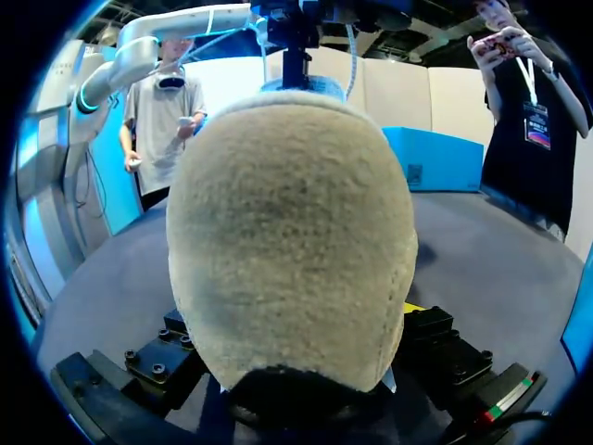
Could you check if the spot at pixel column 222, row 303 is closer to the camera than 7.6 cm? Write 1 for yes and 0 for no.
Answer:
1
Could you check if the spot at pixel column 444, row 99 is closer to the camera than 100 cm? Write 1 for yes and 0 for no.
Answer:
0
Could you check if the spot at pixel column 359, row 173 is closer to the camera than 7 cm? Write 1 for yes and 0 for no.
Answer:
1
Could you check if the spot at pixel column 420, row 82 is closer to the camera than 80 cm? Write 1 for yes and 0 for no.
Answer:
0
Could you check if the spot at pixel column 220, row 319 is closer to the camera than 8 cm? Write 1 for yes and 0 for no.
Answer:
1
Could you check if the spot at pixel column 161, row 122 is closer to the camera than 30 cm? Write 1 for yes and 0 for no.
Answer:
0
